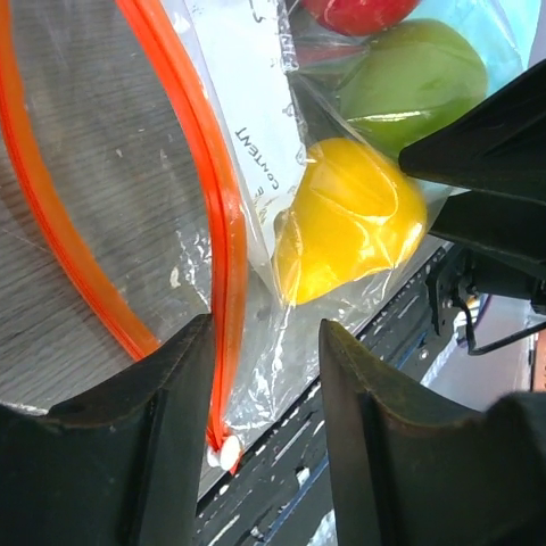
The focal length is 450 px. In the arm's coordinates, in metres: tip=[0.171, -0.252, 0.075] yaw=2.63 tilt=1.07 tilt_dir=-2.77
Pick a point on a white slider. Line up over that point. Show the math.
White slider: pixel (228, 453)
Spot straight below the gripper: (155, 299)
Error right in the picture ≈ 0.028 m
Error up in the picture ≈ -0.076 m
Picture right, in the arm's axes = (cos(yaw), sin(yaw)) = (cos(2.63), sin(2.63)) = (-0.872, 0.490)
Picture up, in the arm's axes = (-sin(yaw), cos(yaw)) = (-0.490, -0.872)
Move = error right * picture right + error up * picture up = 0.028 * (-0.872, 0.490) + (-0.076) * (-0.490, -0.872) = (0.013, 0.080) m
Goal = tip + move = (0.171, -0.252) + (0.013, 0.080) = (0.184, -0.172) m
Length of the move = sqrt(0.013^2 + 0.080^2) = 0.081 m
Already lined up (within 0.02 m)? 0.081 >= 0.02, so no
